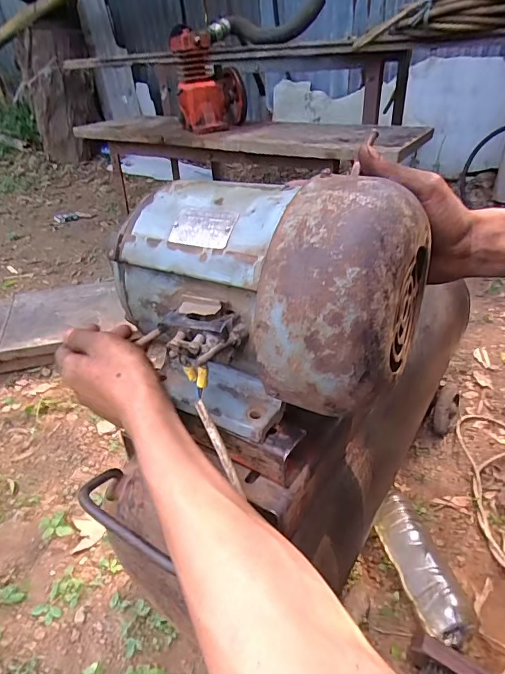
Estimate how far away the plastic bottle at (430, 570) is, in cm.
56.0
